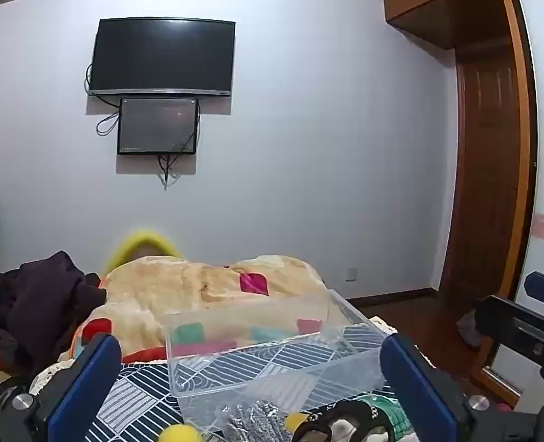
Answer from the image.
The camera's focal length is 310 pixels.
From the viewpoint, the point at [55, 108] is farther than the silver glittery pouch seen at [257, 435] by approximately 3.4 ft.
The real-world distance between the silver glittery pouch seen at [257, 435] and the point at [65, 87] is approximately 5.7 ft.
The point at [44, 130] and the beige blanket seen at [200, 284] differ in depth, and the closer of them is the beige blanket seen at [200, 284].
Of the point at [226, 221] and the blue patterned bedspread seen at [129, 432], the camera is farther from the point at [226, 221].
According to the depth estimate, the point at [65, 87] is 4.2 ft from the camera.
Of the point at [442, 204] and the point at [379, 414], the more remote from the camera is the point at [442, 204].
